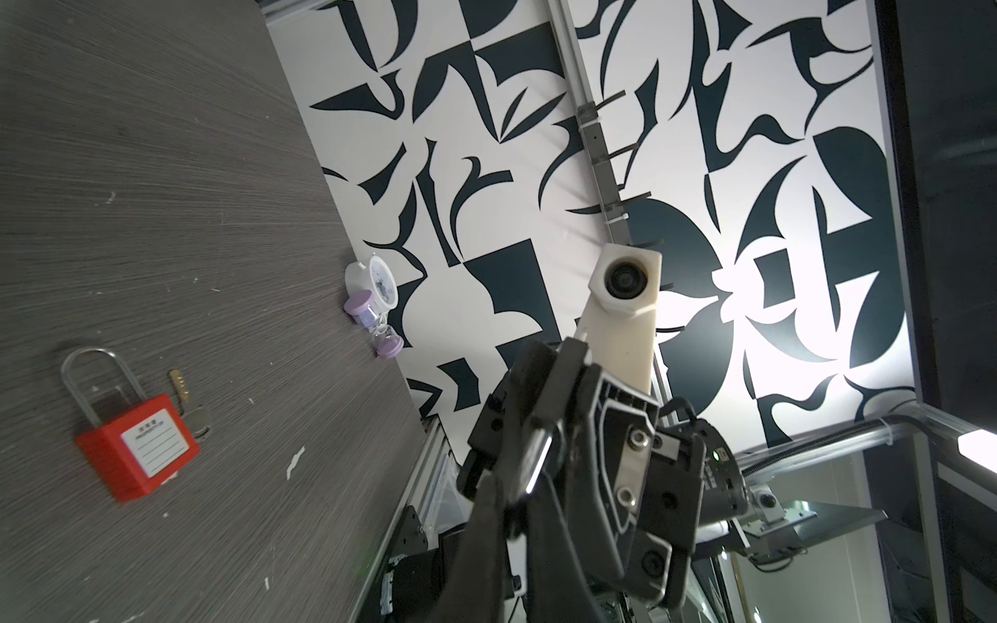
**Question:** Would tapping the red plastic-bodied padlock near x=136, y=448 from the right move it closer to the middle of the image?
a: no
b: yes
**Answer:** a: no

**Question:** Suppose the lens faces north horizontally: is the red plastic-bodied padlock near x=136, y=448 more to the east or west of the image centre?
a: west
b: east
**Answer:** a: west

